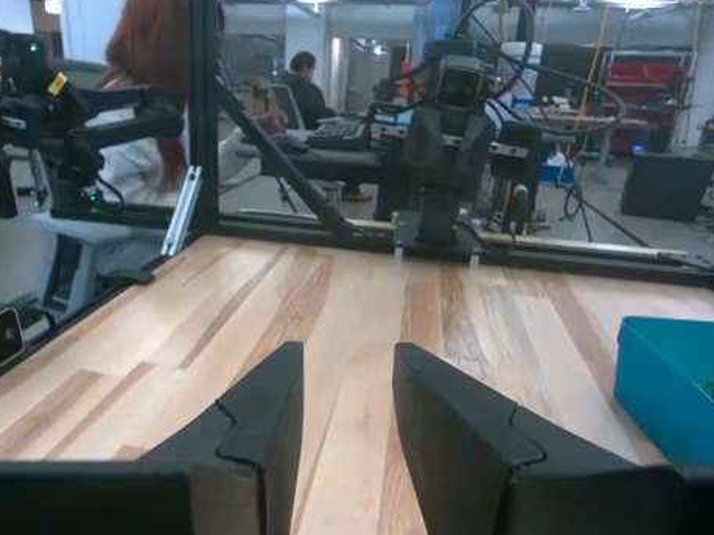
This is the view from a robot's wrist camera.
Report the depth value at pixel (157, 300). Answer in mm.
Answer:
546
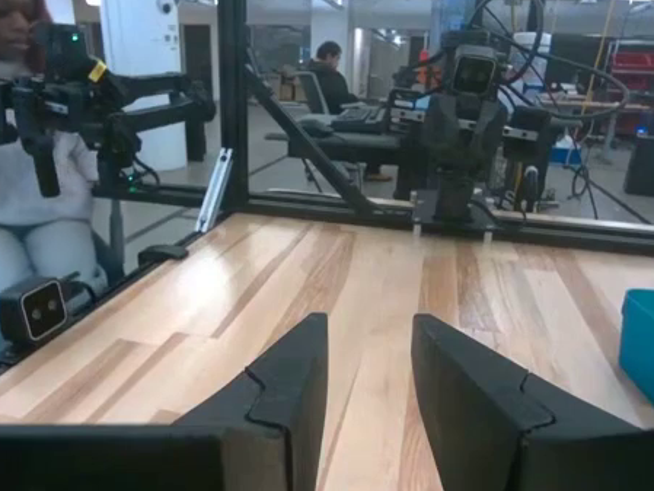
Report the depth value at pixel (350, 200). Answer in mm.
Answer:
761
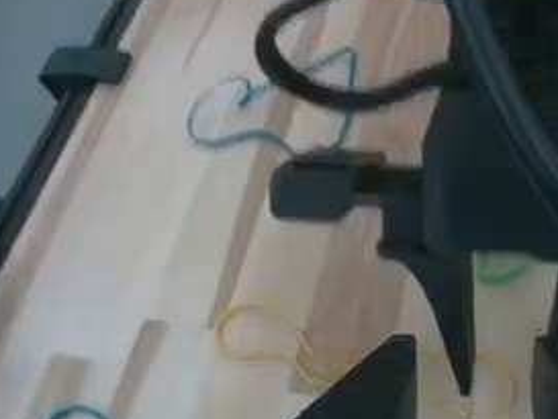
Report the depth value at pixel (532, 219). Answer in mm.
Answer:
168
